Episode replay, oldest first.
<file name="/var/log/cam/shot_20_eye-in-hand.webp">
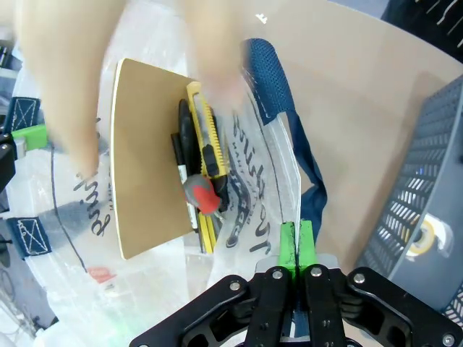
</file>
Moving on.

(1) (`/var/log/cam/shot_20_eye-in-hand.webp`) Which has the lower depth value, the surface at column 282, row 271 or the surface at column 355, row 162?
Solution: surface at column 282, row 271
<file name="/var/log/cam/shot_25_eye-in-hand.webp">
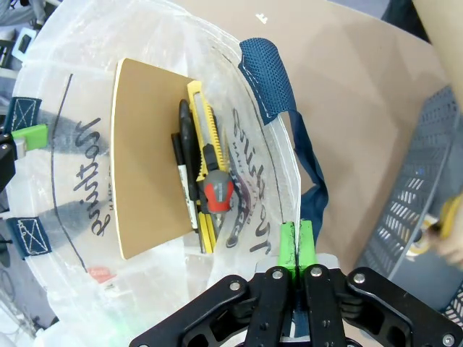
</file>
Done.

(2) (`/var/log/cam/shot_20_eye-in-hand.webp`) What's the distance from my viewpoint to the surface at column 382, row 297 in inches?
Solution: 3.0
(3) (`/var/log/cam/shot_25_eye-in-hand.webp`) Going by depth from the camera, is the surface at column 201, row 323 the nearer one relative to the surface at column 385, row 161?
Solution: Yes.
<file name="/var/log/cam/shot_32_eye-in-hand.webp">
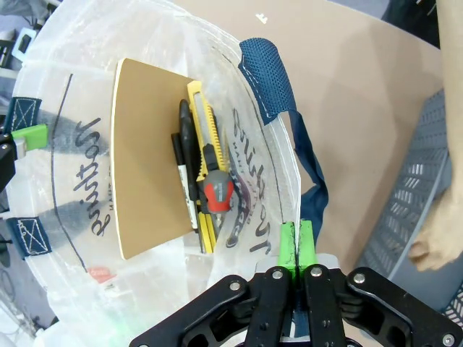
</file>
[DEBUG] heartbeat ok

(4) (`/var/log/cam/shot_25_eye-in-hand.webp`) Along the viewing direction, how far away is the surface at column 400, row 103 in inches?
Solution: 13.8
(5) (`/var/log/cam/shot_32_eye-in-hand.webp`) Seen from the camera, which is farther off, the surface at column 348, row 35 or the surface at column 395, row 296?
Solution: surface at column 348, row 35
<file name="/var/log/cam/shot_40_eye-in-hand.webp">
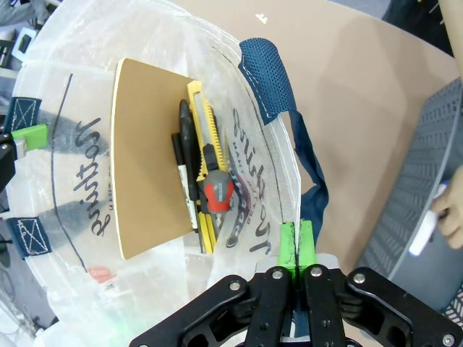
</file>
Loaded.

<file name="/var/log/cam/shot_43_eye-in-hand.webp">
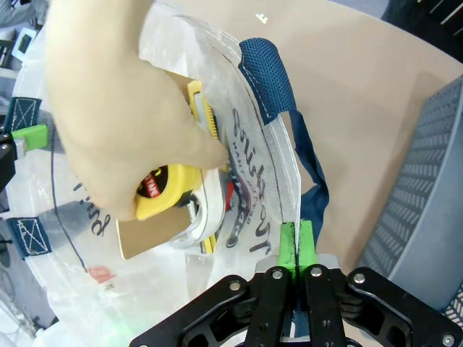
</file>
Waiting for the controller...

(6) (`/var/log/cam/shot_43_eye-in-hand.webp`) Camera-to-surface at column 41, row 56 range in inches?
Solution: 6.5
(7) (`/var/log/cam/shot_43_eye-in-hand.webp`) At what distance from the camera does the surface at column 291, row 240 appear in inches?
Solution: 4.9
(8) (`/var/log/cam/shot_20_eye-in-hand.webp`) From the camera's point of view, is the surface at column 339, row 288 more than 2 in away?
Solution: Yes.
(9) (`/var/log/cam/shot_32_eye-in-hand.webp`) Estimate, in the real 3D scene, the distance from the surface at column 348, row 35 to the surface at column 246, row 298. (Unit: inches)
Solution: 16.3
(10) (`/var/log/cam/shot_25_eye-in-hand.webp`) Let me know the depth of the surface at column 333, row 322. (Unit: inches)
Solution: 2.7
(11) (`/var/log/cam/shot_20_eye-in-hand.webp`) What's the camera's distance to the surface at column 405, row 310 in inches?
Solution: 2.7
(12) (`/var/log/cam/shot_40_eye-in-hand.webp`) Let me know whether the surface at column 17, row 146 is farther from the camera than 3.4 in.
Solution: Yes.
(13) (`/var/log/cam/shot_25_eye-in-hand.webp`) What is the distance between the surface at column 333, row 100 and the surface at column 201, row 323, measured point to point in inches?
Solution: 14.2
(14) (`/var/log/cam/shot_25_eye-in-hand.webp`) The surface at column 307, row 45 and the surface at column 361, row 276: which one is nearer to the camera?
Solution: surface at column 361, row 276
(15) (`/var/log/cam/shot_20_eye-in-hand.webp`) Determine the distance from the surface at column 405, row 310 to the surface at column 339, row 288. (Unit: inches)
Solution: 1.2
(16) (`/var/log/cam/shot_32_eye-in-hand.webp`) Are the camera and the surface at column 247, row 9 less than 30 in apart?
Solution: Yes.
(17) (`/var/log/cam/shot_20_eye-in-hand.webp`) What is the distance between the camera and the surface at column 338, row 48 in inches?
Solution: 13.6
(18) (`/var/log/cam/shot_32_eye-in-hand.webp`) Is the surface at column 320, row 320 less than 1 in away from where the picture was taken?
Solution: No.
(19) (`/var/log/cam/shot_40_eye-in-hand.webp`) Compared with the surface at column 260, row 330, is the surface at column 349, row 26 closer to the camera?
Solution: No.
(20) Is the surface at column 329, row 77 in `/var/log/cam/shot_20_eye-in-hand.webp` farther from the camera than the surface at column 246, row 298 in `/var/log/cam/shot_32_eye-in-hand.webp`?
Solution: Yes.
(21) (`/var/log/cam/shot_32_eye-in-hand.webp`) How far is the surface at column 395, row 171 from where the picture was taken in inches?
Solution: 14.3
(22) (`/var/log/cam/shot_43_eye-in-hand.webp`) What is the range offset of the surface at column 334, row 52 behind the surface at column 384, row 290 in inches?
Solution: 10.3
